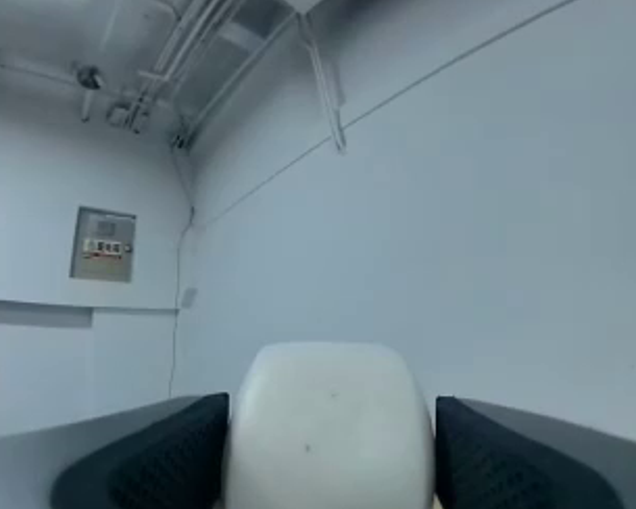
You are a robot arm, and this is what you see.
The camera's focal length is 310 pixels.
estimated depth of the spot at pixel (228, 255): 192.8 centimeters
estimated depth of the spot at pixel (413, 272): 99.4 centimeters
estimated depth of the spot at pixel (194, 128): 239.4 centimeters
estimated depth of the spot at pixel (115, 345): 191.6 centimeters
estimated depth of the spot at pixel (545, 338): 67.8 centimeters
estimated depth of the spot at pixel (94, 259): 193.2 centimeters
